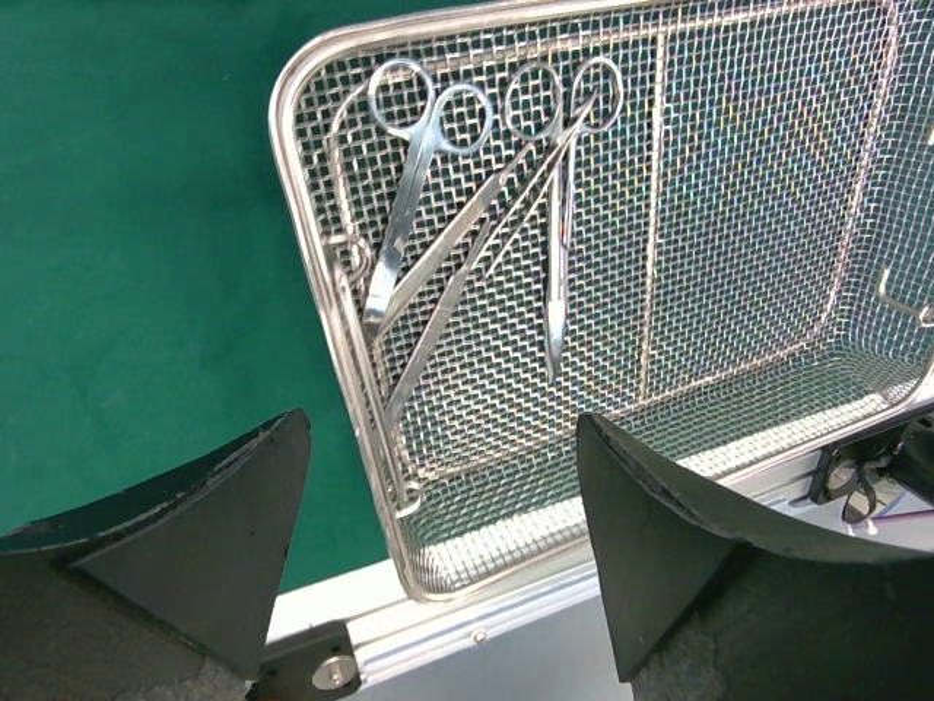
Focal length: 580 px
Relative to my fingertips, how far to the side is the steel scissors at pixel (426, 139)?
1.2 cm left
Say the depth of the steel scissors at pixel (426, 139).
23.6 cm
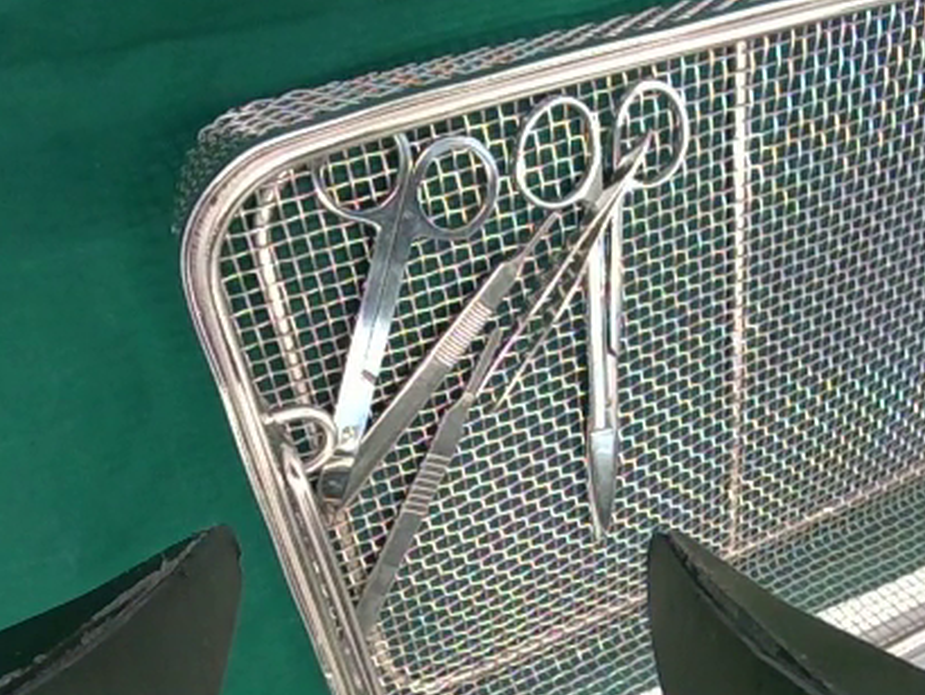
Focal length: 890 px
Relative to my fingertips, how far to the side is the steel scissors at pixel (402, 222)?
1.7 cm left
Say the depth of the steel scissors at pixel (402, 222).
24.2 cm
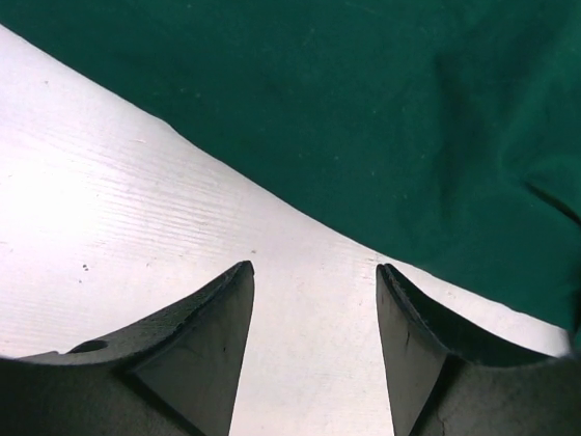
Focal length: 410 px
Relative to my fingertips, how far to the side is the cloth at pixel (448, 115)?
8.7 cm right
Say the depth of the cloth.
29.0 cm
